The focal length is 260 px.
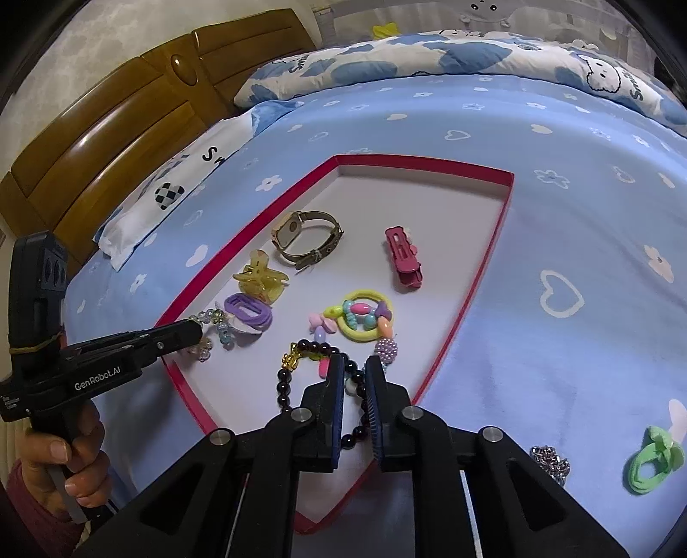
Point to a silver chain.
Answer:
[550,464]

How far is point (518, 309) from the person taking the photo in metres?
0.141

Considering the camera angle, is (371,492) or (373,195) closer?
(371,492)

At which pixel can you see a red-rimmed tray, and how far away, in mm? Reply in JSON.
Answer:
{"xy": [485, 258], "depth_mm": 145}

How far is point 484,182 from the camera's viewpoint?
0.668ft

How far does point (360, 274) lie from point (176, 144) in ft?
3.310

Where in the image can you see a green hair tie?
(653, 459)

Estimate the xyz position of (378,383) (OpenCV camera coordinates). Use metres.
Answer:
(0.012, 0.035, 0.100)

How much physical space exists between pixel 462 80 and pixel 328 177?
0.553 meters

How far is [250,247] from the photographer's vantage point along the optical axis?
0.251 meters

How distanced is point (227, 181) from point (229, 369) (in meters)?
0.408

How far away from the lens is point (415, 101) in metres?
0.416

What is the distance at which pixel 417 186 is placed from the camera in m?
0.244

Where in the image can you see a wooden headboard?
(107,142)

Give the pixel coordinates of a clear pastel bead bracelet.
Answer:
(218, 323)

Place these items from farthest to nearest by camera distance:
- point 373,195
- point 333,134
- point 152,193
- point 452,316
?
point 152,193, point 333,134, point 373,195, point 452,316

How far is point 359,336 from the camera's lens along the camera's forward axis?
0.513ft

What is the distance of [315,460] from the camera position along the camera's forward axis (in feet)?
0.210

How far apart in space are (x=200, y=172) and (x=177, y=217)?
16.9 cm

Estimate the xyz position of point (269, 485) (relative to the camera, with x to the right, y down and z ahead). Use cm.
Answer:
(-1.9, 4.5, 4.8)

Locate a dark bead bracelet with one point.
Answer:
(296,369)

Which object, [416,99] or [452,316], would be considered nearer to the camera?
[452,316]

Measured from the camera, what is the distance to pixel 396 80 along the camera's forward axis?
0.577 meters
